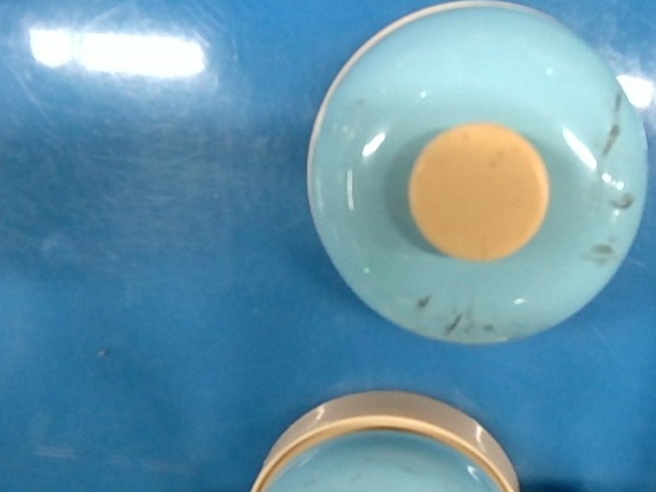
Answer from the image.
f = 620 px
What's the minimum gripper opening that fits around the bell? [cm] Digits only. 5.5
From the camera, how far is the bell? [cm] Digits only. 8.8
